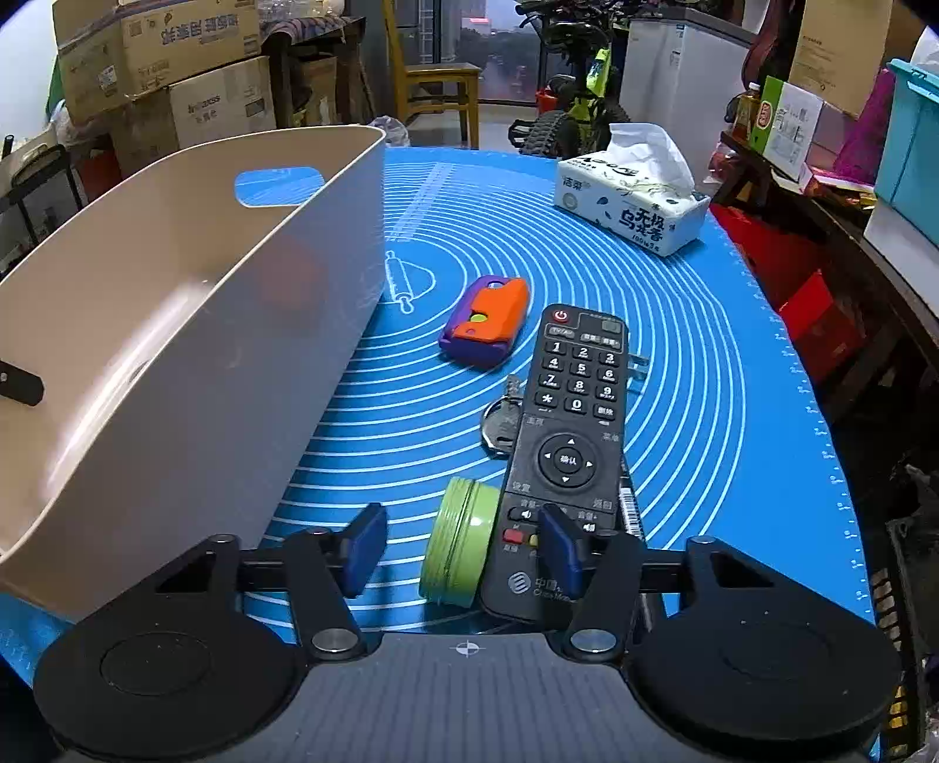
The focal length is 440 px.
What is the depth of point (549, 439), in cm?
18.9
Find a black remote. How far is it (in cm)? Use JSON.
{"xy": [573, 411], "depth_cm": 19.6}
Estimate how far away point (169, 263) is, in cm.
28.0
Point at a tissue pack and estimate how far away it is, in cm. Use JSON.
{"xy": [634, 200], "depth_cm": 33.9}
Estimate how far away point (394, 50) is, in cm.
139.3
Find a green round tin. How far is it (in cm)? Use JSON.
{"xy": [458, 546], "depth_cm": 13.3}
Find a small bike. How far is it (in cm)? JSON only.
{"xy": [581, 106], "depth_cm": 79.6}
